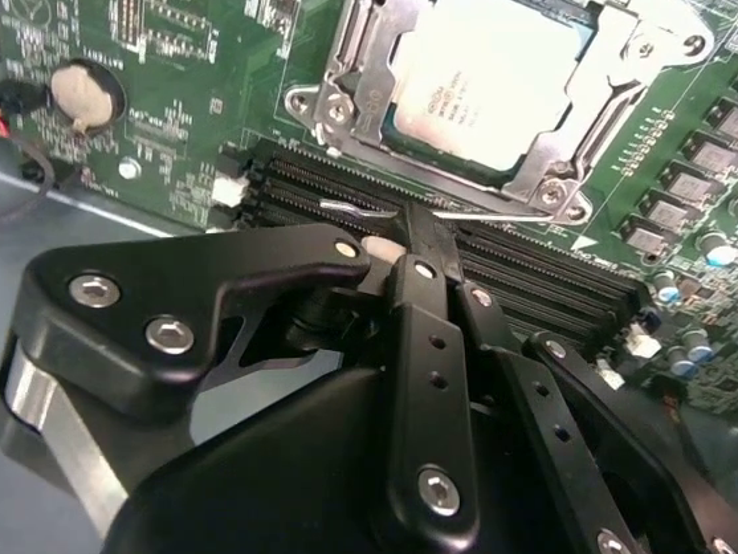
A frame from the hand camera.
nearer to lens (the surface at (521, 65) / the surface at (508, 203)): The surface at (521, 65)
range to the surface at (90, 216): 193 mm
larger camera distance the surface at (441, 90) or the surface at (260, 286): The surface at (441, 90)
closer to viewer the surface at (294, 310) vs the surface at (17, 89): The surface at (294, 310)
